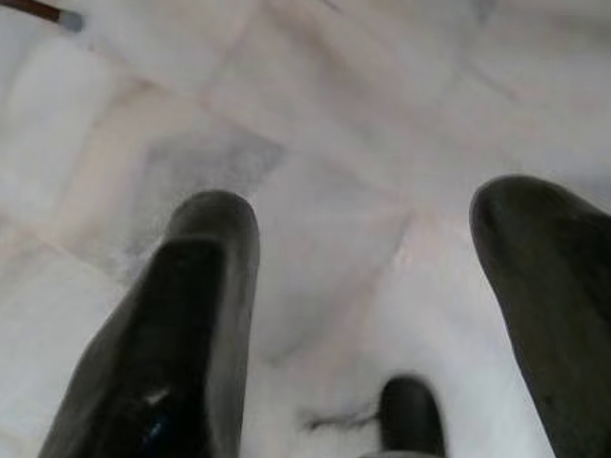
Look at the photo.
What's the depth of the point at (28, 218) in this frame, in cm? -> 73.5 centimetres
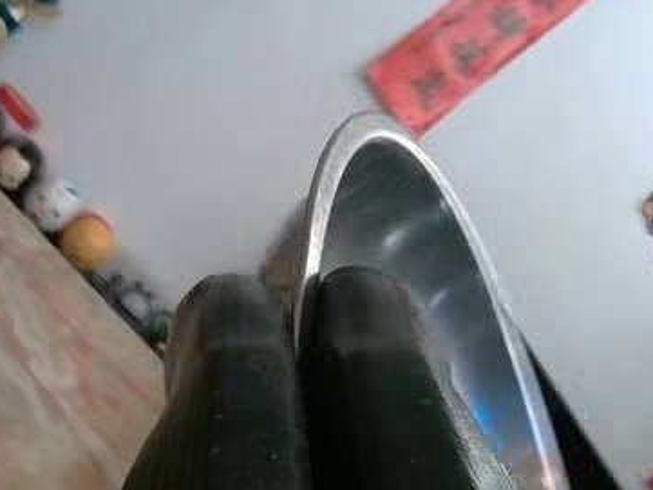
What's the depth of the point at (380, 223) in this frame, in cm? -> 19.4 centimetres
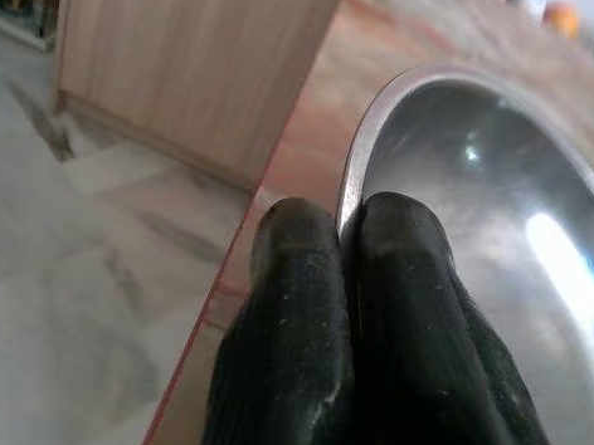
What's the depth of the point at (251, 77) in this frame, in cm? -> 99.5 centimetres
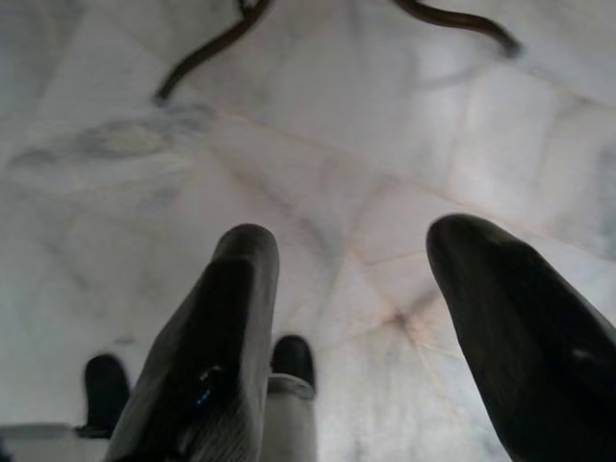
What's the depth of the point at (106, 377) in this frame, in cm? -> 62.4 centimetres
